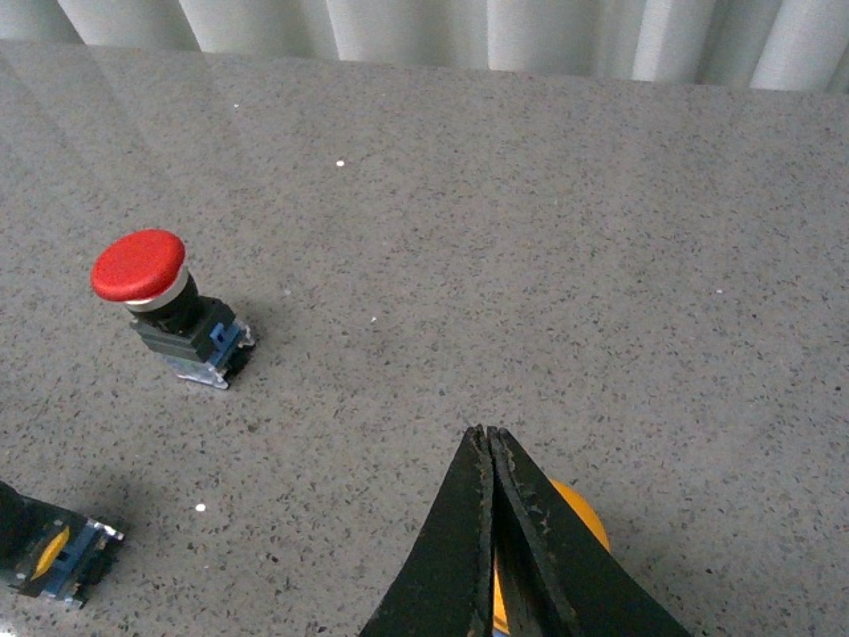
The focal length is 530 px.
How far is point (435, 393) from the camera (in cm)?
25.0
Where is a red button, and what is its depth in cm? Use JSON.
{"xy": [137, 268], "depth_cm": 21.6}
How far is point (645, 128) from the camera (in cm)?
35.6
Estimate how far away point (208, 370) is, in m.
0.25
